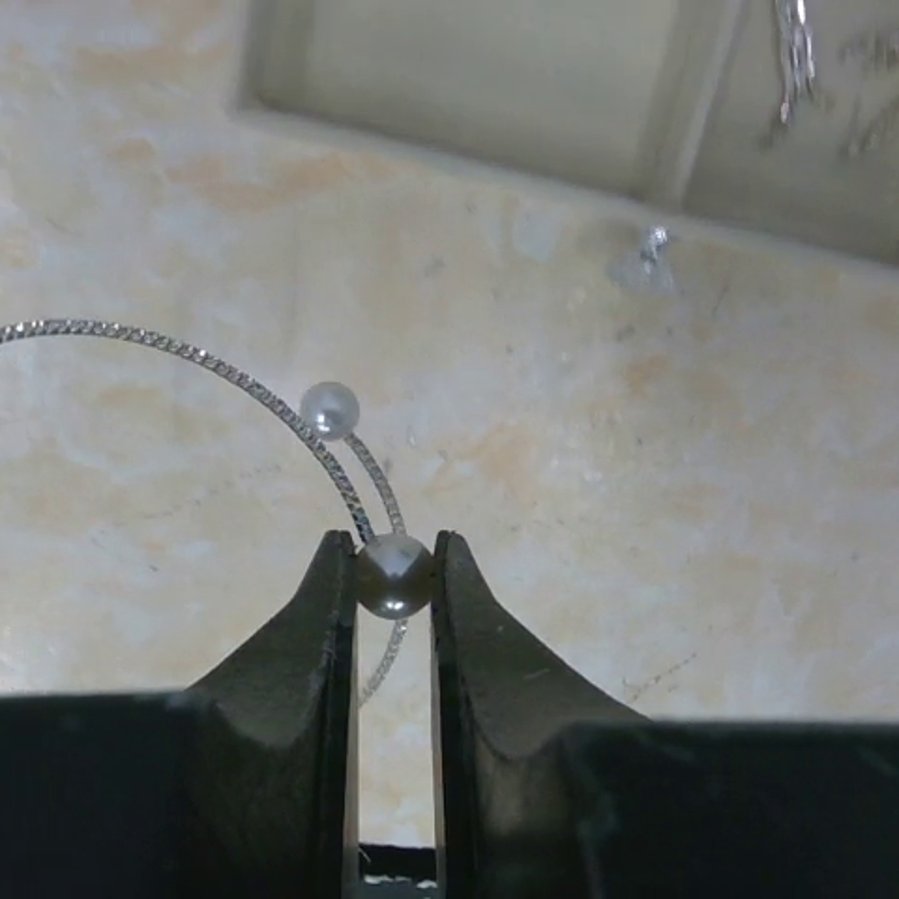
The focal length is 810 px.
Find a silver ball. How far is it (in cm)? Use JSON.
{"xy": [394, 557], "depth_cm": 13.5}
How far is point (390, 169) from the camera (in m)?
0.22
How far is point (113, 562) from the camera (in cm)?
26.8
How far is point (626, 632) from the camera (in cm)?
28.5
